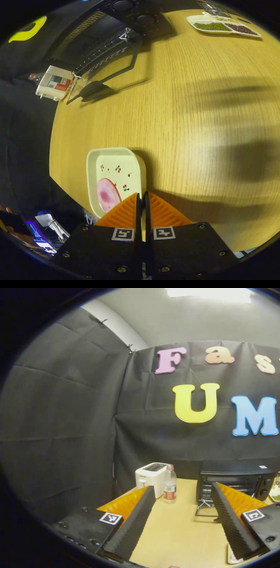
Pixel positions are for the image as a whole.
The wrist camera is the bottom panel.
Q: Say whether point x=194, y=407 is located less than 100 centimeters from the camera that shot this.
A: yes
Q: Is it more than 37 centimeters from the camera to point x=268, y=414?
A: yes
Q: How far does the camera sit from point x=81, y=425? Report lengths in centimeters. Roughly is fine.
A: 80 centimeters
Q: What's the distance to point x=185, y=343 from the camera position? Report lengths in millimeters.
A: 933 millimeters
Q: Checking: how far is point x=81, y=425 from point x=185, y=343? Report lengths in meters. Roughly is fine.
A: 1.25 meters
